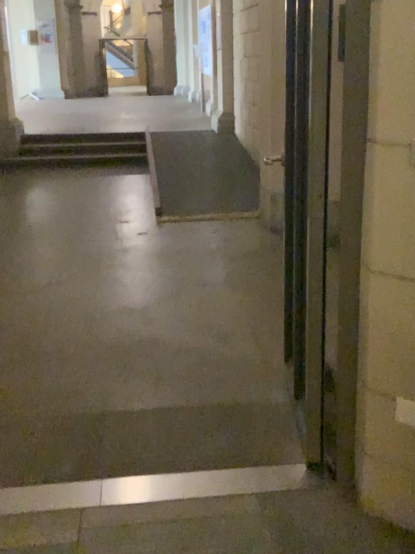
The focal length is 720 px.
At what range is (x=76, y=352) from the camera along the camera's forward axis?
3.78 metres

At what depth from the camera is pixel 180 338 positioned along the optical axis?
3.95m

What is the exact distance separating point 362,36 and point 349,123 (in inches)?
10.3

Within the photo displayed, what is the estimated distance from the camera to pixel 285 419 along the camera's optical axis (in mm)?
3040

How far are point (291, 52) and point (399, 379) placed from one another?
1.42 m

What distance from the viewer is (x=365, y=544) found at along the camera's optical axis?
89.5 inches

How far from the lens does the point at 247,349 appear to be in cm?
380

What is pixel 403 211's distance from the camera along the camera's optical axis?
2081 millimetres

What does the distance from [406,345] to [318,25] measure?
1033 millimetres

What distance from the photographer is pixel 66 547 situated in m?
2.30

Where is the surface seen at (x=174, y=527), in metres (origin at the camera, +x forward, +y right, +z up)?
(2.38, -0.11, -0.81)

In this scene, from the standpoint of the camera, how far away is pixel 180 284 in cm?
479

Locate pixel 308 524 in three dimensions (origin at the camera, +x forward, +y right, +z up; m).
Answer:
(2.38, 0.33, -0.80)

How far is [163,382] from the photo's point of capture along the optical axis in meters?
3.43

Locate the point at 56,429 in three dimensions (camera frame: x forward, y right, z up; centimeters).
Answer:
(300, -62, -63)
